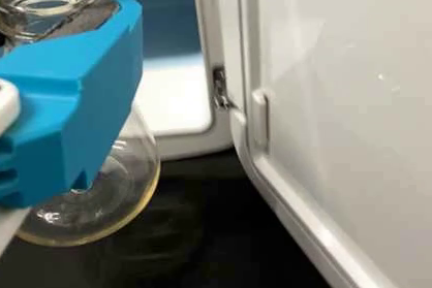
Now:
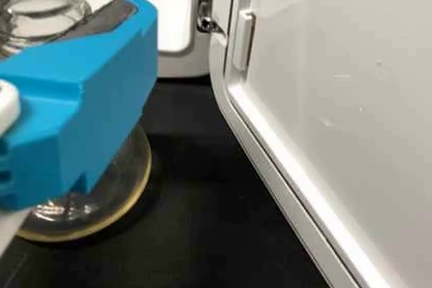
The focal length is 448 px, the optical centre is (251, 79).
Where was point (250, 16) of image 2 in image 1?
[263, 100]
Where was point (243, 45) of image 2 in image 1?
[261, 125]
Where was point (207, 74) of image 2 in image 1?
[231, 149]
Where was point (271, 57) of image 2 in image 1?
[289, 134]
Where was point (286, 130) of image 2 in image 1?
[317, 202]
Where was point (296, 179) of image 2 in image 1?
[334, 249]
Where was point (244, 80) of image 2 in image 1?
[267, 152]
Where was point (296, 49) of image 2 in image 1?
[311, 128]
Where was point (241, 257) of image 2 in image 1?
out of view
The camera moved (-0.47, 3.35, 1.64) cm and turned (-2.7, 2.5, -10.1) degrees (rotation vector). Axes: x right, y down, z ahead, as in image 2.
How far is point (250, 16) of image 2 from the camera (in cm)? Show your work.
Same point in image 1: (263, 100)
Lens distortion: small
Without the rotation = (263, 100) rotated by (2.7, -2.5, 10.1) degrees = (242, 79)
Parallax in y = 79 − 16 = 63 px
Pixels from centre = 79 − 79 = 0 px
Depth = (focal length × move down − pixels from centre × move ahead) / parallax = (448 × 3.35 − 0 × 1.64) / 63 = (1500.8 − 0) / 63 = 1500.8 / 63 = 23.8 cm
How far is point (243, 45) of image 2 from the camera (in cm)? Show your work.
Same point in image 1: (261, 125)
Lens distortion: small
Without the rotation = (261, 125) rotated by (2.7, -2.5, 10.1) degrees = (235, 103)
Parallax in y = 103 − 45 = 58 px
Pixels from centre = 103 − 79 = 24 px
Depth = (focal length × move down − pixels from centre × move ahead) / parallax = (448 × 3.35 − 24 × 1.64) / 58 = (1500.8 − 39.36) / 58 = 1461.44 / 58 = 25.2 cm
